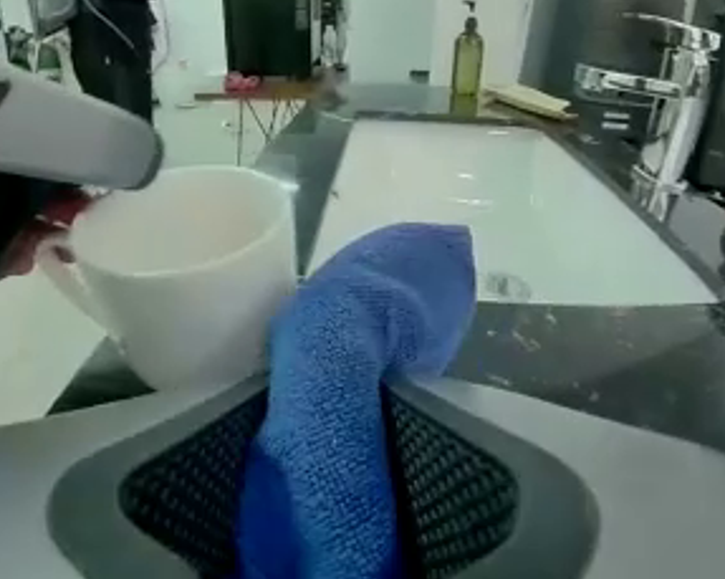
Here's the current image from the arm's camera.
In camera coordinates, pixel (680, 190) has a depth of 36.1 centimeters.
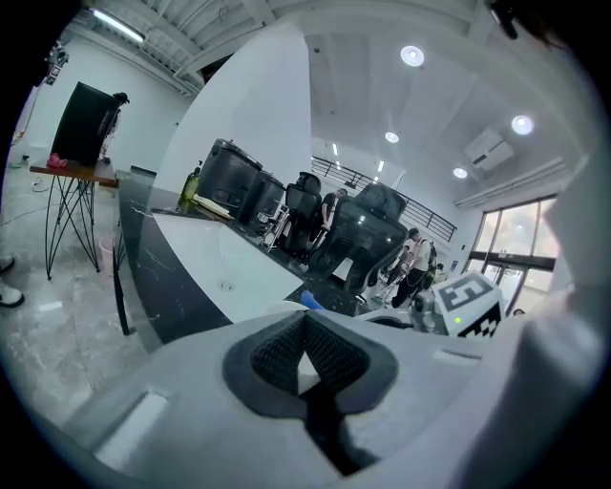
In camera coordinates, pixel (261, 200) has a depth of 191.8 centimeters.
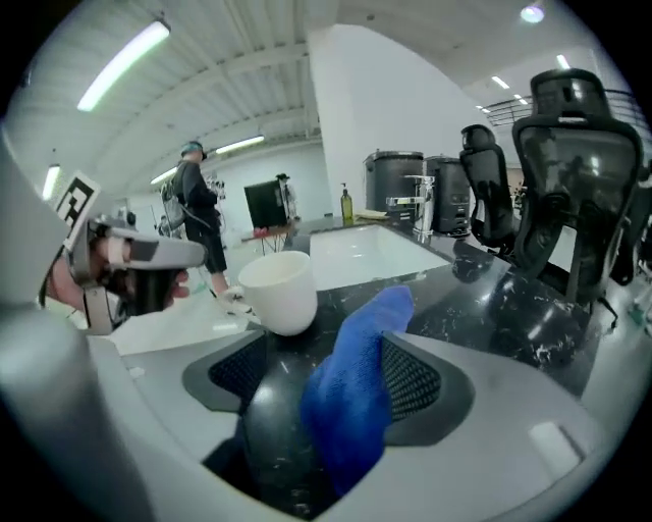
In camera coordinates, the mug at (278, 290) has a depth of 13.1 centimeters.
